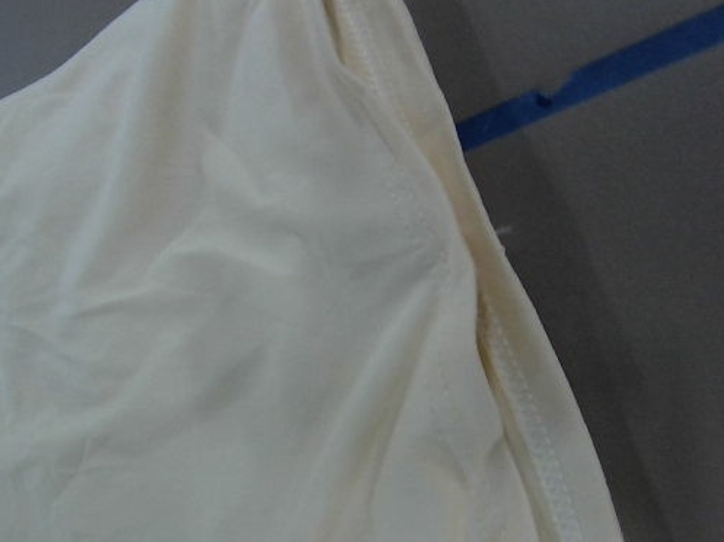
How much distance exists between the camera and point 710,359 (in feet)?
0.615

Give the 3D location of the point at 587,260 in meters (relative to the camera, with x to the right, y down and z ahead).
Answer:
(0.067, -0.003, 0.204)

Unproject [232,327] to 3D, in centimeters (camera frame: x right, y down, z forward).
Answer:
(-4.9, 2.1, 25.3)

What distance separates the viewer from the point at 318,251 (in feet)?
0.777

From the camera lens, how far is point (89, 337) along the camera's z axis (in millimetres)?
288

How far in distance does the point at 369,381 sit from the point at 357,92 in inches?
3.83

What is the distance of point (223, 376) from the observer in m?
0.254

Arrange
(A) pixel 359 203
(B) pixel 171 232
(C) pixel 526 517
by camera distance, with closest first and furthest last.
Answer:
1. (C) pixel 526 517
2. (A) pixel 359 203
3. (B) pixel 171 232

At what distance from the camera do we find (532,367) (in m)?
0.206

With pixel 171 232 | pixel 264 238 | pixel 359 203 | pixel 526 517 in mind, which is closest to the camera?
pixel 526 517

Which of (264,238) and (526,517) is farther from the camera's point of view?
(264,238)

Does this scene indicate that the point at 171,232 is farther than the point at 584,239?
Yes

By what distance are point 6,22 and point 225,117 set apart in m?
0.170

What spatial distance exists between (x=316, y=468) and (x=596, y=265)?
0.113 m

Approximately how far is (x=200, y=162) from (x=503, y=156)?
122mm

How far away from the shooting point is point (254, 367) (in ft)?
0.814

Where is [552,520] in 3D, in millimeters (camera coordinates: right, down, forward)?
(57, 74, 201)

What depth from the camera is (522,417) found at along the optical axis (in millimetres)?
206

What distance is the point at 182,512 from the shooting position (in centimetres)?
26.0

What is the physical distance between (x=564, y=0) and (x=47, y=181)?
0.228 meters

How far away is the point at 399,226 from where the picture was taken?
221 millimetres

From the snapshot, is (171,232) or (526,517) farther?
(171,232)

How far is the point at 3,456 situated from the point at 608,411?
271 millimetres
